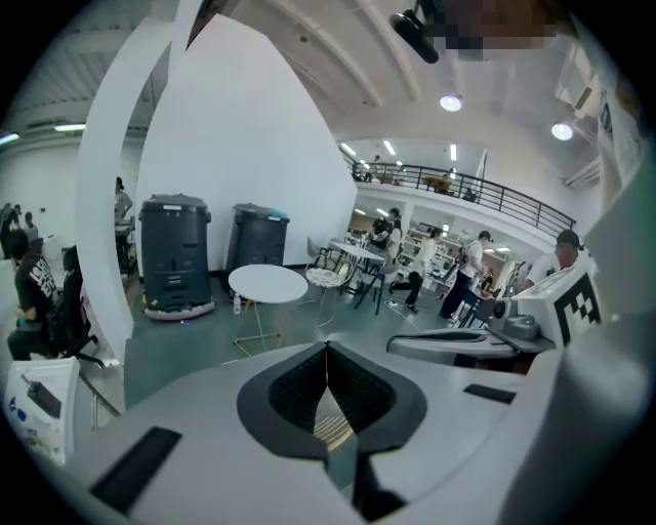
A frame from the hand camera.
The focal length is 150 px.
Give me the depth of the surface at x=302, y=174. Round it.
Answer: Approx. 238 cm.
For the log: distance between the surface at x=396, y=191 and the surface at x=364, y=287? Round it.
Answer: Approx. 382 cm.
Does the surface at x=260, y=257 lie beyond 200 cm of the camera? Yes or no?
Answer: No.
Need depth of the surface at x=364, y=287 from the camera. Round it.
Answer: Approx. 259 cm.
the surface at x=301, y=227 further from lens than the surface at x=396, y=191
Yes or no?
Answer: No.
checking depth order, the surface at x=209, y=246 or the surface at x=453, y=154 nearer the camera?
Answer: The surface at x=209, y=246.
